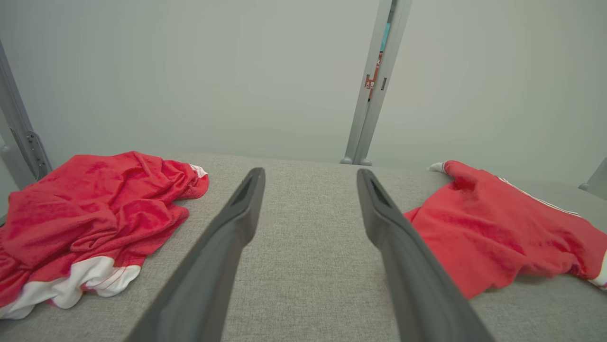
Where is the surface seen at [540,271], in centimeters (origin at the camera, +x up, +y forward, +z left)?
(-11.4, 22.6, -24.7)

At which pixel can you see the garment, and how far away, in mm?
[489,228], 255 mm

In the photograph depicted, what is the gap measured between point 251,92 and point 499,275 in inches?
24.57

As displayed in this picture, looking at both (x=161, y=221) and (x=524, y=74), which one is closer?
(x=161, y=221)

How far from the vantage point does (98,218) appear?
189mm

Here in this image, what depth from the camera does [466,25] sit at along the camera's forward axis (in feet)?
1.933

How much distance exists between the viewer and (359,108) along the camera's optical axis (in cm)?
68.2

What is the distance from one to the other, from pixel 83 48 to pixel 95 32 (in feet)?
0.186

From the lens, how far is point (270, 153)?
0.736m

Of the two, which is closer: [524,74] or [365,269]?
[365,269]

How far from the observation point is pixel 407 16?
0.578 m

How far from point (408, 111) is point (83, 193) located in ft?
2.429

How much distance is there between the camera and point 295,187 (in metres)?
0.343

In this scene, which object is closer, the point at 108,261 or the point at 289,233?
the point at 108,261

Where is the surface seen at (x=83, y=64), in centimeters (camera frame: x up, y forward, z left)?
(25.9, 58.8, 57.9)

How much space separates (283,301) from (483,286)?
0.186 meters

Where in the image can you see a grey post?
[374, 80]

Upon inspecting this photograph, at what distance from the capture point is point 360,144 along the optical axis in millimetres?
739

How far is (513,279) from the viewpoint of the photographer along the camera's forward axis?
0.720 feet
